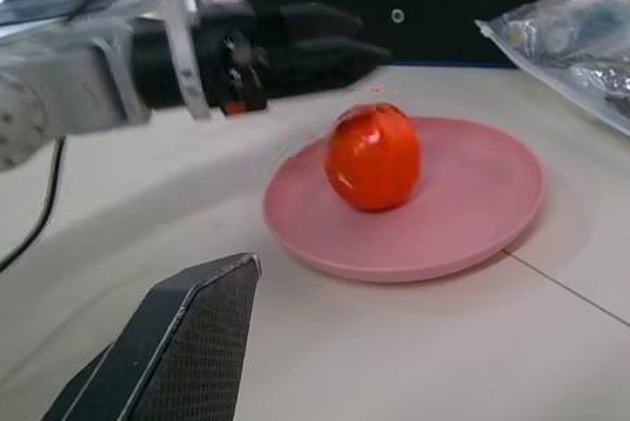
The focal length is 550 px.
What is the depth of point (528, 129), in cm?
48.1
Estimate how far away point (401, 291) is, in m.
0.342
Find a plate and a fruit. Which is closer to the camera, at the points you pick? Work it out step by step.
Plate: pixel (476, 191), depth ≈ 40.7 cm
Fruit: pixel (372, 159), depth ≈ 36.8 cm
Compare the depths: 36.8 < 40.7
Answer: fruit
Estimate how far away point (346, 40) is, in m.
0.333
